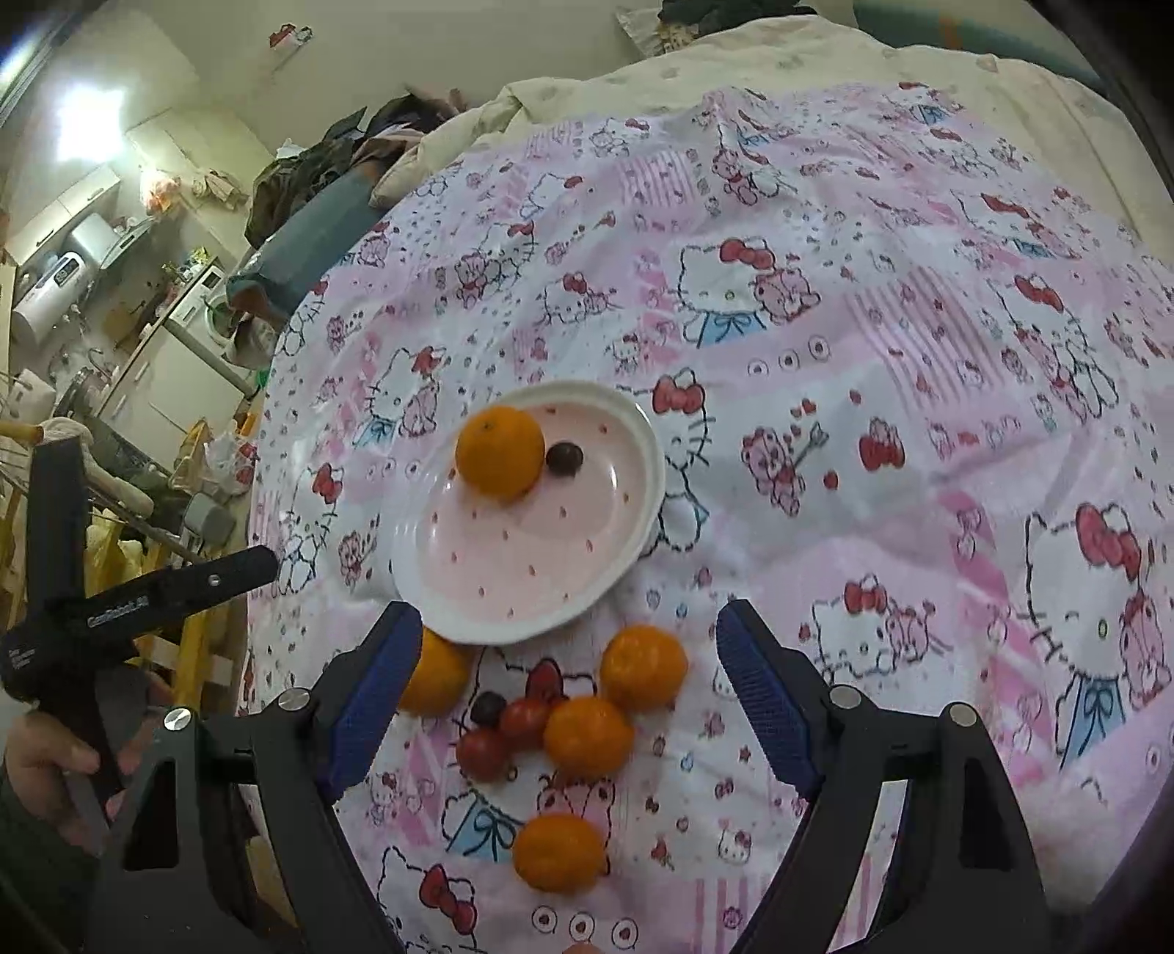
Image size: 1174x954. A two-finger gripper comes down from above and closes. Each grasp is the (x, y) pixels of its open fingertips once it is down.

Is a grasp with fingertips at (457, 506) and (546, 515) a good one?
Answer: No

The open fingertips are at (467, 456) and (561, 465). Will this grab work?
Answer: Yes

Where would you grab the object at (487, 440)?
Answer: [[477, 508], [544, 409]]

